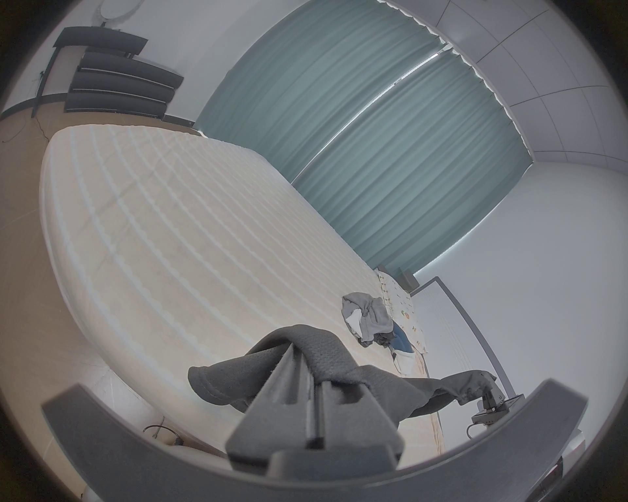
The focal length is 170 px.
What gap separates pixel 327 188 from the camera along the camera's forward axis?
5.462 ft

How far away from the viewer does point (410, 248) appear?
5.657 ft

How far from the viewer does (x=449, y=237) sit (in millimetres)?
1569

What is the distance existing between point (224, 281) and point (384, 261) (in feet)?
5.891

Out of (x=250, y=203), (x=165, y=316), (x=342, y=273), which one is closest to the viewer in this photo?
(x=165, y=316)

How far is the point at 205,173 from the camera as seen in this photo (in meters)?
0.566

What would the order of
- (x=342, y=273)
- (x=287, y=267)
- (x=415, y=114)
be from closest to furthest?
1. (x=287, y=267)
2. (x=342, y=273)
3. (x=415, y=114)

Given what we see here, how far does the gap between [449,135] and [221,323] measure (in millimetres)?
2192

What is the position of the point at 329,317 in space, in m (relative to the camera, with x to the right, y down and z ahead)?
(0.058, 0.238, 0.577)

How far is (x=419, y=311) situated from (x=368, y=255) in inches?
31.23

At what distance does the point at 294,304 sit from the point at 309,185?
146.0 cm

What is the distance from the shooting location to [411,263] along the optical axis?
178.5 cm

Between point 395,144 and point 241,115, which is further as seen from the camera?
point 241,115

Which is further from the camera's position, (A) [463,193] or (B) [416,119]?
(A) [463,193]

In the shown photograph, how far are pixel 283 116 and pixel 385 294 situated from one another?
194.8 centimetres

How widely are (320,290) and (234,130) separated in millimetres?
2038

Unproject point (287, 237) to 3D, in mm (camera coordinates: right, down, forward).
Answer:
(-114, -60, 742)

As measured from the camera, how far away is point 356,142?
144.3cm

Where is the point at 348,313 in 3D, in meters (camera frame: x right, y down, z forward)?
(0.142, 0.252, 0.646)

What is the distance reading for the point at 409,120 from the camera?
124.1cm

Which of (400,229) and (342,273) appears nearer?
(342,273)

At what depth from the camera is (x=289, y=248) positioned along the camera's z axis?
0.691 meters

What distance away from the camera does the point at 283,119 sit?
4.844 ft
